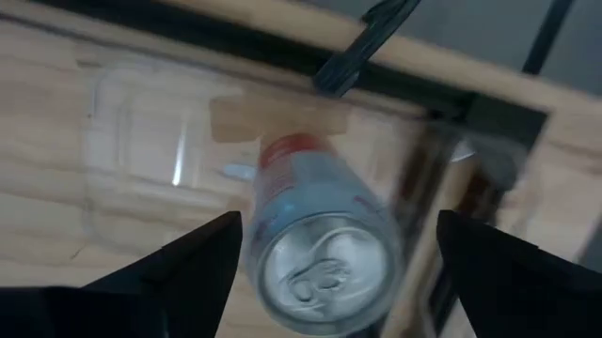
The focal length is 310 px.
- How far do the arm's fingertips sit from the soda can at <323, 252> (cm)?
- ~2.0 cm
